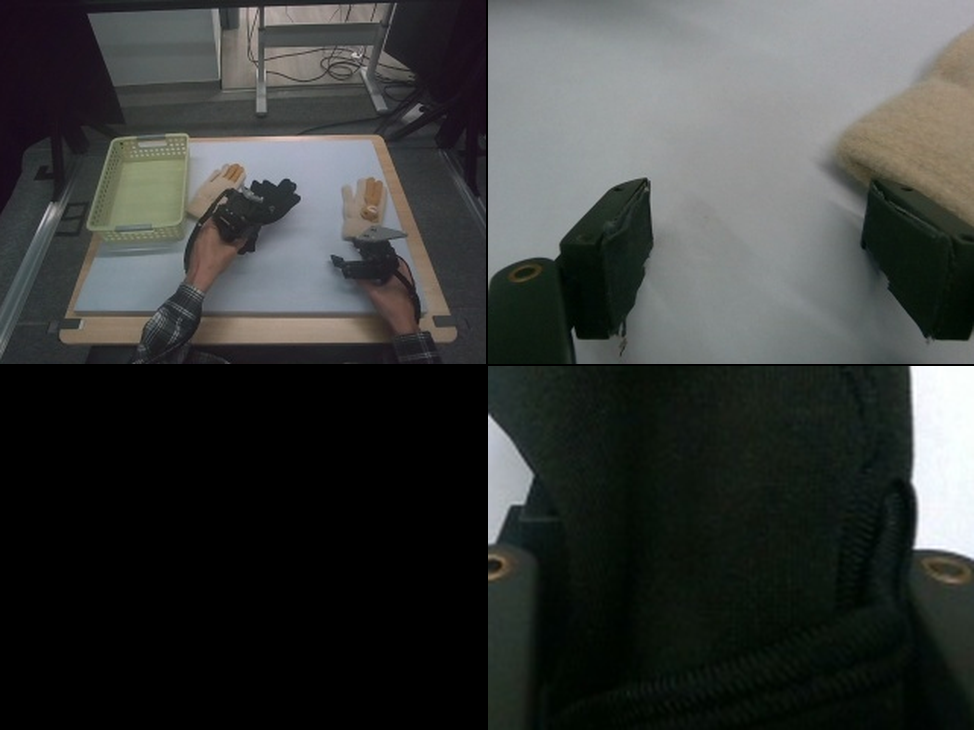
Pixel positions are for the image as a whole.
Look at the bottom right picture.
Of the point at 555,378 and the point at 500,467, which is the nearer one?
the point at 555,378

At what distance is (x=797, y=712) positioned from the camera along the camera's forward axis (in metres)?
0.070

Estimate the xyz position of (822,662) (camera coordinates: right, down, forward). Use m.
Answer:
(0.010, 0.013, 0.071)

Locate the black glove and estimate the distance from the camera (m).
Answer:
(708, 367), 0.077 m

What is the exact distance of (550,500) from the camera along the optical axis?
0.083 meters

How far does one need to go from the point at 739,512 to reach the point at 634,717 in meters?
0.027

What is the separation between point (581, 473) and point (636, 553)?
0.043 feet

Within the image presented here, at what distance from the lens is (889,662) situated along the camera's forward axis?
73mm

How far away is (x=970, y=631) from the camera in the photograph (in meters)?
0.073

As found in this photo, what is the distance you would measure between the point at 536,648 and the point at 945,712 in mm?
43

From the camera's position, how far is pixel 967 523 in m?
0.183

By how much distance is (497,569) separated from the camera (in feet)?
0.253

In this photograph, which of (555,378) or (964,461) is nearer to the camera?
(555,378)

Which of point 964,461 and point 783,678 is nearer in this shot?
point 783,678

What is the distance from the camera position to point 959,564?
87mm

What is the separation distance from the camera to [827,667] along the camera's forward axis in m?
0.071

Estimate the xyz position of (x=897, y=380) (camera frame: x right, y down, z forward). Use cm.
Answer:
(2.2, -2.2, 8.1)
